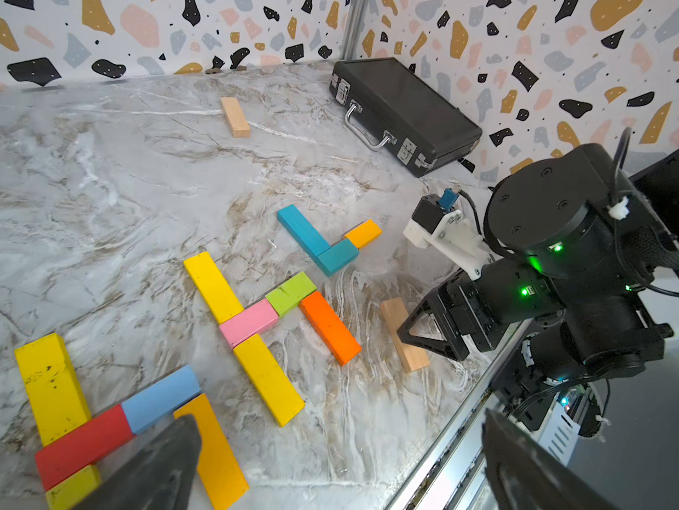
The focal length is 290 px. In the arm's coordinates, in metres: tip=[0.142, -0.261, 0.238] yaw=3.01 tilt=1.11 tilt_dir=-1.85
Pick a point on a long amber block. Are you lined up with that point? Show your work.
Long amber block: at (213, 450)
Spot straight below the gripper: (271, 465)
Offset right in the image ≈ -0.054 m
Offset up in the image ≈ 0.009 m
Image right, in the arm's axes = (cos(yaw), sin(yaw)) = (cos(3.01), sin(3.01)) = (-0.991, 0.131)
Image up, in the arm's axes = (-sin(yaw), cos(yaw)) = (-0.131, -0.991)
Move = offset right × image right + offset up × image up = -0.054 × (-0.991, 0.131) + 0.009 × (-0.131, -0.991) = (0.052, -0.016) m
New position = tip + move = (0.142, -0.261) + (0.052, -0.016) = (0.194, -0.277) m
Length of the move = √(0.052² + (-0.016)²) = 0.054 m
Lined up (within 0.02 m)? 0.054 ≥ 0.02, so no
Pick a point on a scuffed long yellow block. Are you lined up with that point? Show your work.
Scuffed long yellow block: at (52, 384)
Spot straight below the gripper: (271, 465)
Offset right in the image ≈ -0.196 m
Offset up in the image ≈ 0.052 m
Image right, in the arm's axes = (cos(yaw), sin(yaw)) = (cos(3.01), sin(3.01)) = (-0.991, 0.131)
Image up, in the arm's axes = (-sin(yaw), cos(yaw)) = (-0.131, -0.991)
Move = offset right × image right + offset up × image up = -0.196 × (-0.991, 0.131) + 0.052 × (-0.131, -0.991) = (0.187, -0.077) m
New position = tip + move = (0.142, -0.261) + (0.187, -0.077) = (0.329, -0.338) m
Length of the move = √(0.187² + (-0.077)²) = 0.202 m
Lined up (within 0.02 m)? 0.202 ≥ 0.02, so no
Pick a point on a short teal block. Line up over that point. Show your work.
Short teal block: at (337, 257)
Spot straight below the gripper: (271, 465)
Offset right in the image ≈ 0.059 m
Offset up in the image ≈ 0.229 m
Image right, in the arm's axes = (cos(yaw), sin(yaw)) = (cos(3.01), sin(3.01)) = (-0.991, 0.131)
Image up, in the arm's axes = (-sin(yaw), cos(yaw)) = (-0.131, -0.991)
Move = offset right × image right + offset up × image up = 0.059 × (-0.991, 0.131) + 0.229 × (-0.131, -0.991) = (-0.088, -0.219) m
New position = tip + move = (0.142, -0.261) + (-0.088, -0.219) = (0.054, -0.480) m
Length of the move = √((-0.088)² + (-0.219)²) = 0.236 m
Already lined up (within 0.02 m)? 0.236 ≥ 0.02, so no
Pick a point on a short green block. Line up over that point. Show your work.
Short green block: at (289, 292)
Spot straight below the gripper: (271, 465)
Offset right in the image ≈ -0.002 m
Offset up in the image ≈ 0.166 m
Image right, in the arm's axes = (cos(yaw), sin(yaw)) = (cos(3.01), sin(3.01)) = (-0.991, 0.131)
Image up, in the arm's axes = (-sin(yaw), cos(yaw)) = (-0.131, -0.991)
Move = offset right × image right + offset up × image up = -0.002 × (-0.991, 0.131) + 0.166 × (-0.131, -0.991) = (-0.020, -0.165) m
New position = tip + move = (0.142, -0.261) + (-0.020, -0.165) = (0.122, -0.426) m
Length of the move = √((-0.020)² + (-0.165)²) = 0.166 m
Already lined up (within 0.02 m)? 0.166 ≥ 0.02, so no
